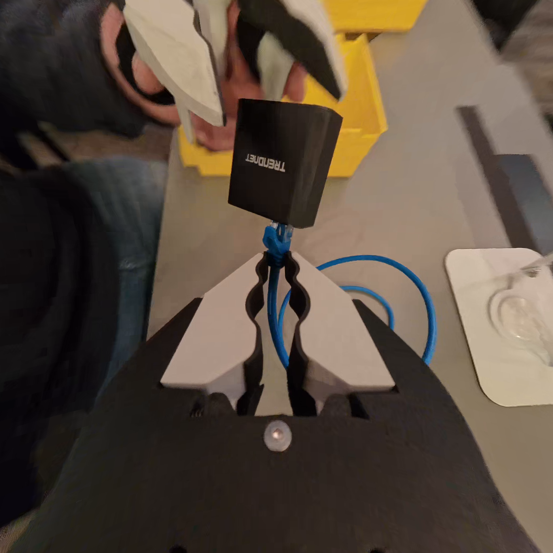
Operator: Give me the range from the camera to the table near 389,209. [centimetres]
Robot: 40.1 cm
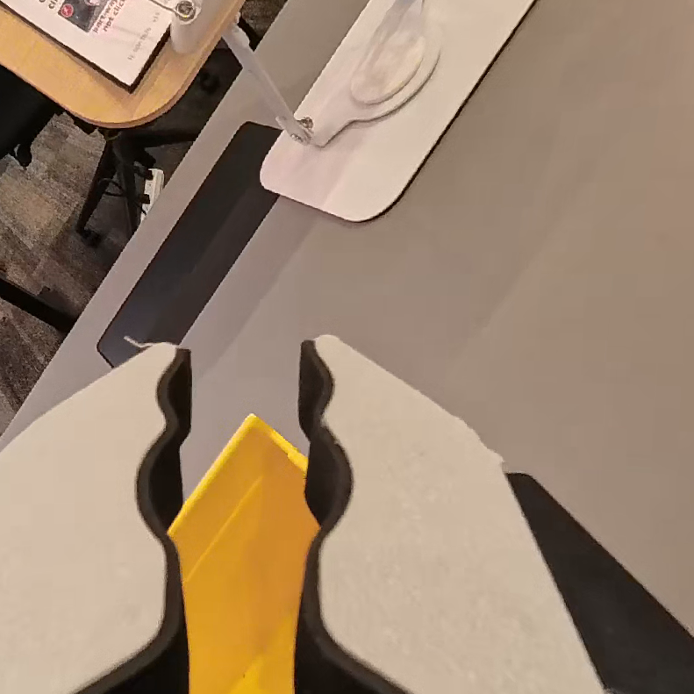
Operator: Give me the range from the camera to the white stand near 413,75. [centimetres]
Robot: 53.4 cm
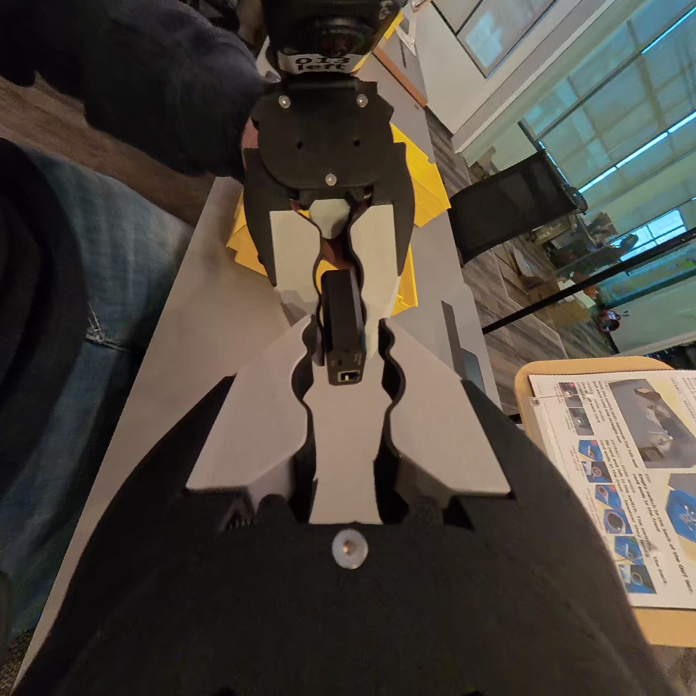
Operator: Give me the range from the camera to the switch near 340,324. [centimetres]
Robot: 14.9 cm
